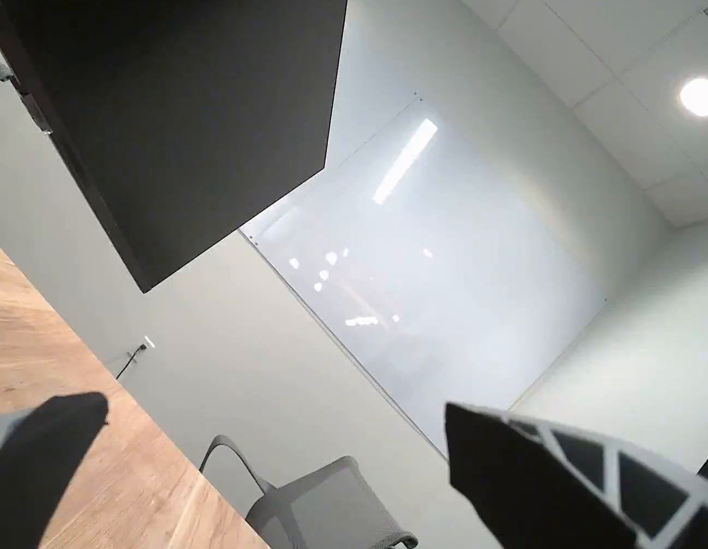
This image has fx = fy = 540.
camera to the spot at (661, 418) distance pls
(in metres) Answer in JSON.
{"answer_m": 1.82}
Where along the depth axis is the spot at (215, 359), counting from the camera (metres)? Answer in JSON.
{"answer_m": 2.56}
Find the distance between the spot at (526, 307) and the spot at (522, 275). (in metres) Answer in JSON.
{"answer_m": 0.17}
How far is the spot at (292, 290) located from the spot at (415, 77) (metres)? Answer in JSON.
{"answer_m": 1.33}
